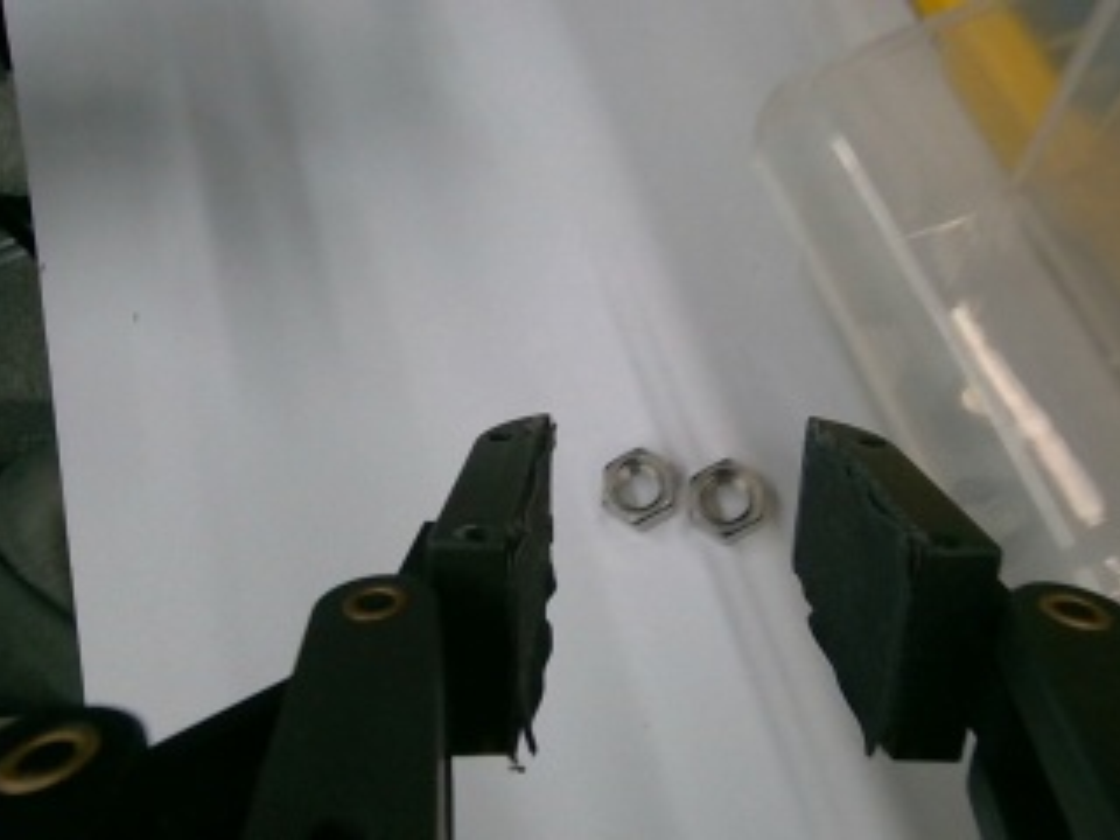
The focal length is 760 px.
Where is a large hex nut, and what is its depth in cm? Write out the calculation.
Position in the image: (642, 474)
Edge pixels: (638, 449), (638, 526)
Span in pixels = 526 - 449 = 77 px
Actual span ≈ 2.3 cm
Depth = focal length · actual span / span in pixels = 760 · 2.3 / 77 = 22.7 cm
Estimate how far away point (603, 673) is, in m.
0.217
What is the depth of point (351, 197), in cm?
28.6
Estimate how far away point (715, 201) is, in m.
0.261
